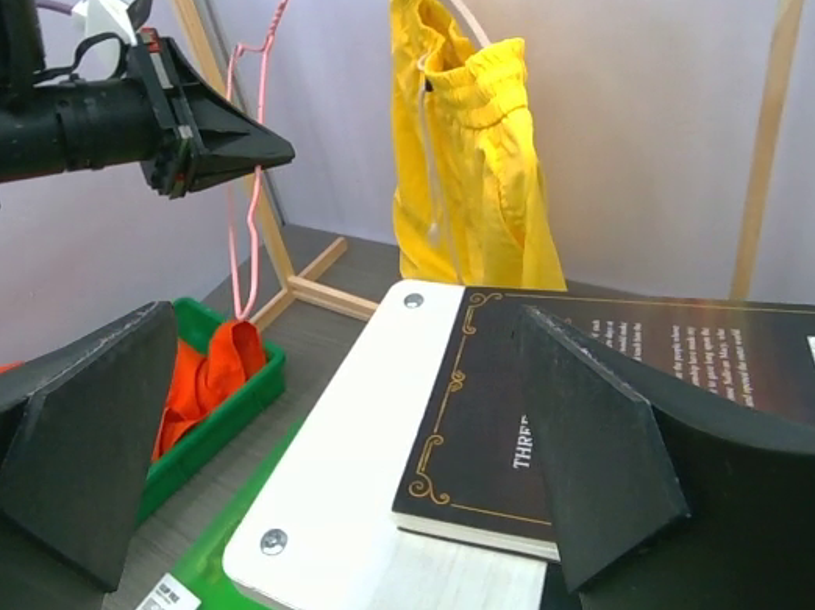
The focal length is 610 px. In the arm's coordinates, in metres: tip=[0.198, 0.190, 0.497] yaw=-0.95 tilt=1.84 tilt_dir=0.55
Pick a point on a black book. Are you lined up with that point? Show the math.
Black book: pixel (772, 358)
Spot straight below the gripper: (432, 603)
Offset right in the picture ~ 0.162 m
Offset up in the picture ~ 0.080 m
Picture right, in the arm's axes = (cos(yaw), sin(yaw)) = (cos(-0.95), sin(-0.95)) = (0.582, -0.813)
Picture up, in the arm's axes = (-sin(yaw), cos(yaw)) = (0.813, 0.582)
Move = offset right * picture right + offset up * picture up = 0.162 * (0.582, -0.813) + 0.080 * (0.813, 0.582) = (0.159, -0.085) m
Goal = tip + move = (0.198, 0.190) + (0.159, -0.085) = (0.357, 0.105) m
Length of the move = sqrt(0.159**2 + (-0.085)**2) = 0.180 m
Lined up (within 0.02 m)? 0.180 >= 0.02, so no
